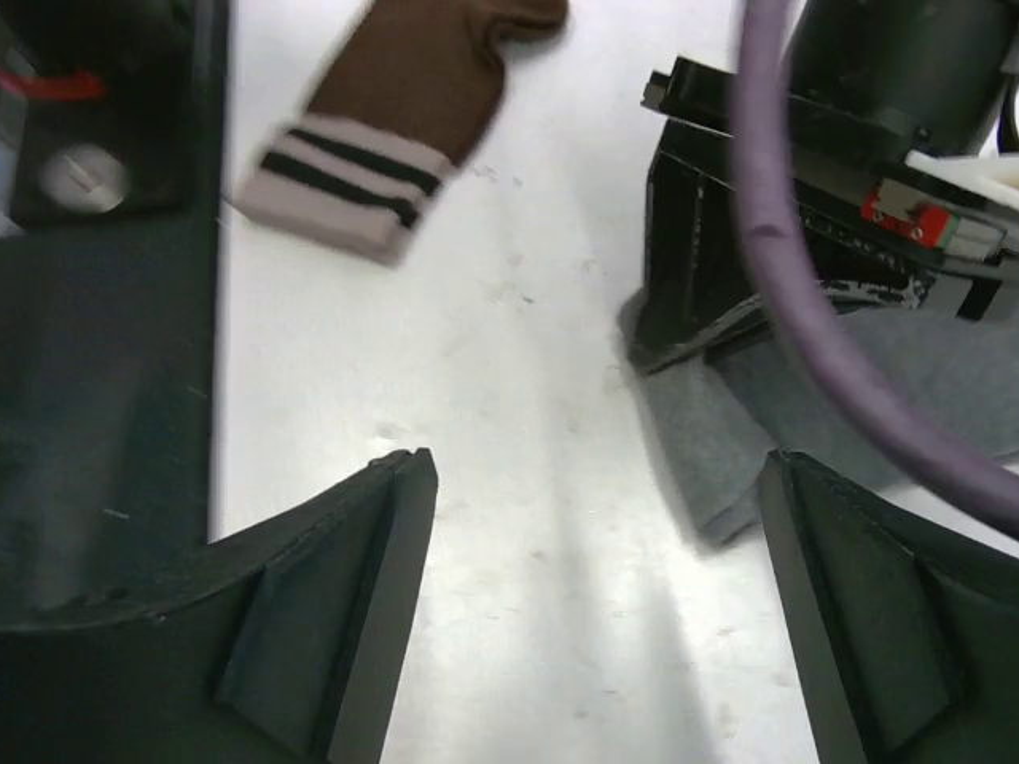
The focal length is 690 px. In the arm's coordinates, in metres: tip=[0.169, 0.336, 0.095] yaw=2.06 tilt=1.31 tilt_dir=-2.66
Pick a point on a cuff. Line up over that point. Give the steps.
Cuff: at (344, 182)
Where the gripper would land: (591, 554)
Gap right in the image: about -0.103 m
Gap up in the image: about 0.148 m
Image right, in the arm's axes = (cos(yaw), sin(yaw)) = (cos(2.06), sin(2.06)) = (-0.470, 0.883)
Image up, in the arm's axes = (-sin(yaw), cos(yaw)) = (-0.883, -0.470)
Move = gap right * image right + gap up * image up = -0.103 * (-0.470, 0.883) + 0.148 * (-0.883, -0.470) = (-0.082, -0.161) m
Goal = tip + move = (0.169, 0.336) + (-0.082, -0.161) = (0.087, 0.175) m
Distance to move = sqrt((-0.082)^2 + (-0.161)^2) = 0.181 m
Lined up before moving (within 0.02 m)? 0.181 >= 0.02, so no
